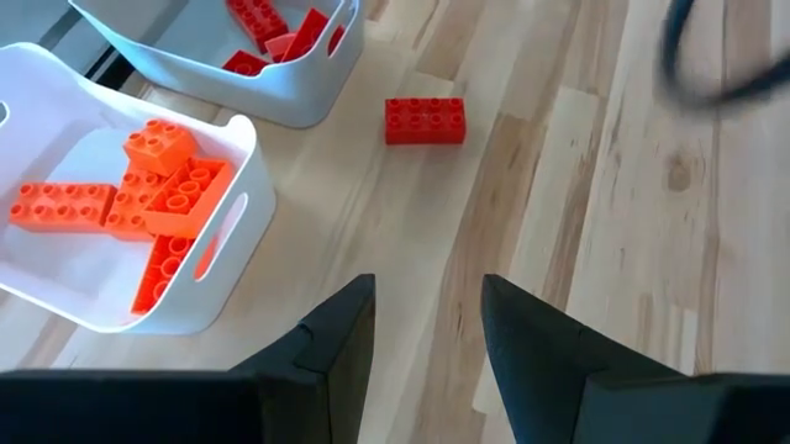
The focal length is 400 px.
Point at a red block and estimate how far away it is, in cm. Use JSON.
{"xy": [425, 120], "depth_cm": 31.3}
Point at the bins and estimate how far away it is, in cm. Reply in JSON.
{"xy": [237, 262], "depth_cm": 27.0}
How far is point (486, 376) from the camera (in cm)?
25.9
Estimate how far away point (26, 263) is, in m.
0.28
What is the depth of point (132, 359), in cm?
26.1
